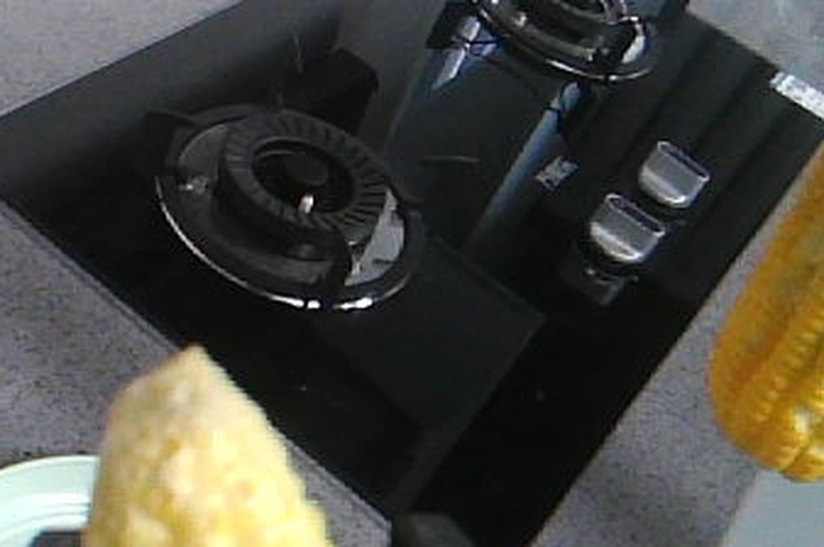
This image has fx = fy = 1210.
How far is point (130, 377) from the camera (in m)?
0.642
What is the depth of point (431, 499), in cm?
63.7
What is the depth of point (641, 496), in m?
0.691
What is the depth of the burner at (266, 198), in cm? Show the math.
Real size ≈ 16.6 cm
Opposite edges: (165, 165), (416, 249)
Size in the image = √((416 − 165)² + (249 − 165)²) = 265 px
Depth = focal length × real size ÷ size in the image = 1210 × 16.6 ÷ 265 = 75.8 cm
